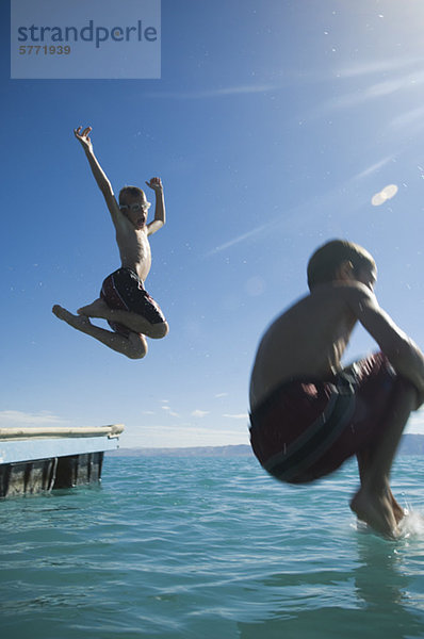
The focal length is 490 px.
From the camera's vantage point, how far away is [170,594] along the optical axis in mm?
4156

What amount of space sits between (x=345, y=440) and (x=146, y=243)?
2.71m

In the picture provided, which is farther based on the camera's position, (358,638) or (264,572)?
(264,572)

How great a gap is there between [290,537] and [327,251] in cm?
517

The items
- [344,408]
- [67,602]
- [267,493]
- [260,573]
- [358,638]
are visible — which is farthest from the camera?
[267,493]

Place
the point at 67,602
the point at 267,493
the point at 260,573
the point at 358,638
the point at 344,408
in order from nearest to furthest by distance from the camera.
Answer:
the point at 344,408 < the point at 358,638 < the point at 67,602 < the point at 260,573 < the point at 267,493

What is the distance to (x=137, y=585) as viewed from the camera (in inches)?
173

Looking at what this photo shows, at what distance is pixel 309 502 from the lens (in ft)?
33.1

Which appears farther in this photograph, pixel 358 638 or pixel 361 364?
pixel 358 638

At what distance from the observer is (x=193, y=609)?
3.75 metres

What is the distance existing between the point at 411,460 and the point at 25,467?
109 ft

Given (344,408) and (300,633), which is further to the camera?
(300,633)

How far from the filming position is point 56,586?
442 cm

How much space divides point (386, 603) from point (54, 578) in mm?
2981

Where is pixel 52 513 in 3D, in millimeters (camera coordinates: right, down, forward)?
(-2991, 3651, 9211)

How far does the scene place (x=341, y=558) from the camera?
5.29m

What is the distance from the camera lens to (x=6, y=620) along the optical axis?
3.50 meters

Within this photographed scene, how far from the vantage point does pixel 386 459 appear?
2441 millimetres

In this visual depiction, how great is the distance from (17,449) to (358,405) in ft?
33.0

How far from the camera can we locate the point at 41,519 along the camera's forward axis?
8508 millimetres

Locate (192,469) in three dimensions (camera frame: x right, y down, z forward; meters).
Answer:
(-1.16, 8.82, 28.91)

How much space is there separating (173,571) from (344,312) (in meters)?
3.73

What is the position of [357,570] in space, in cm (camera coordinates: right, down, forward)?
(140, 242, 474)
